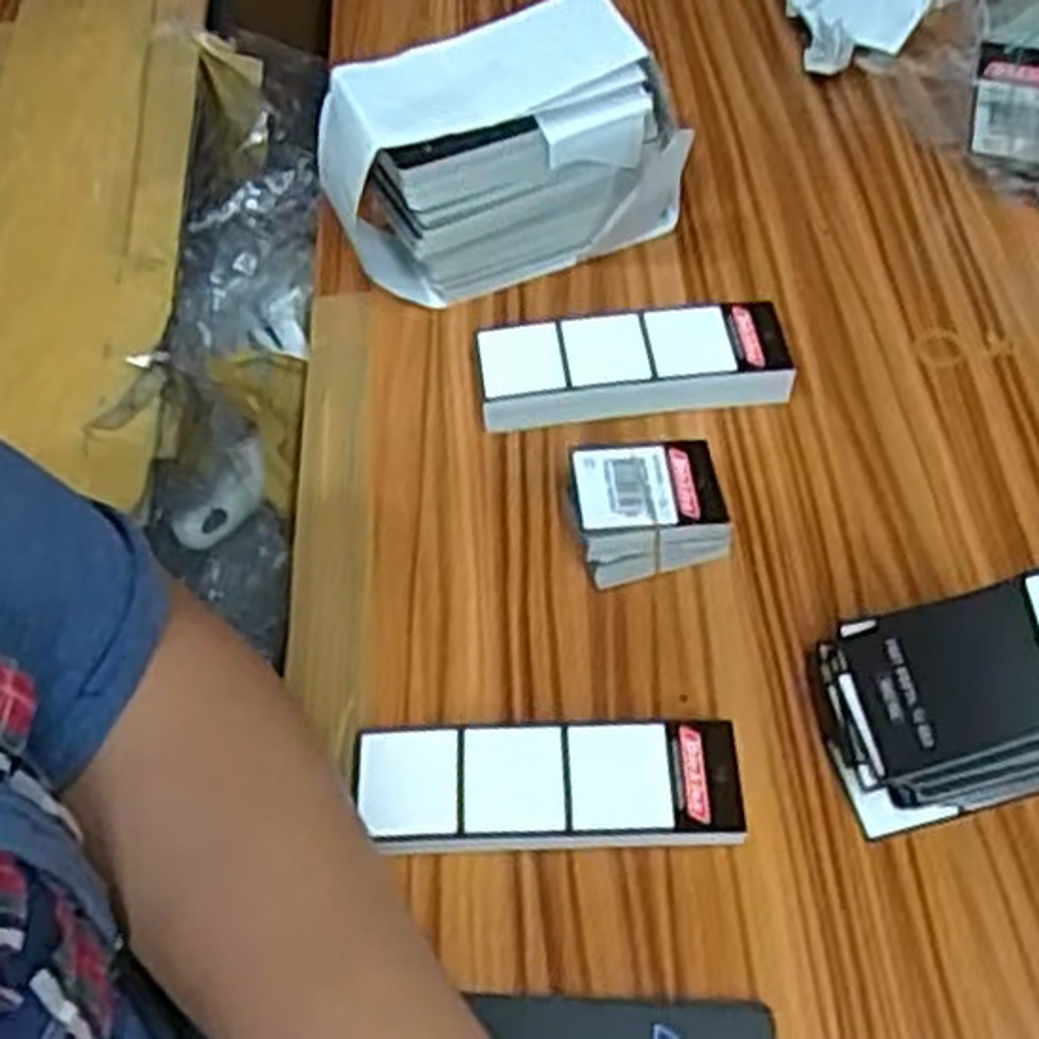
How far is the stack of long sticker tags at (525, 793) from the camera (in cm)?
40.0
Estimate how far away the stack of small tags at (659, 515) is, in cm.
45.3
